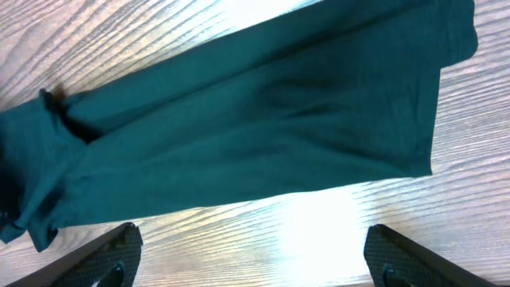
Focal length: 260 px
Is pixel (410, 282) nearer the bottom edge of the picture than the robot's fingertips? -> yes
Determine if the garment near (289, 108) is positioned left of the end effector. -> no
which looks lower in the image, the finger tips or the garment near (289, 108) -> the finger tips
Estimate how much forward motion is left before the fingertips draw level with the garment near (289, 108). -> 18.8 centimetres
